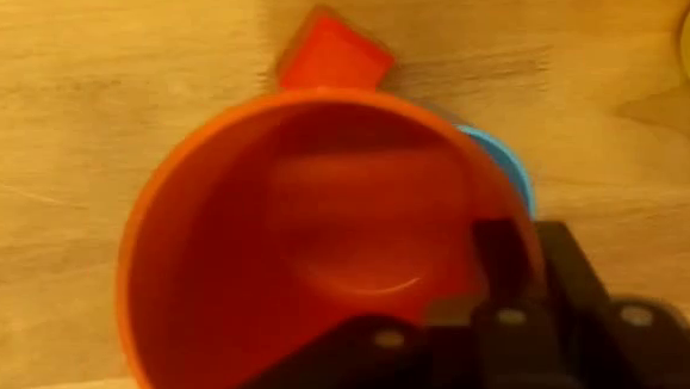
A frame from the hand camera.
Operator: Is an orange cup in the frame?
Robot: yes
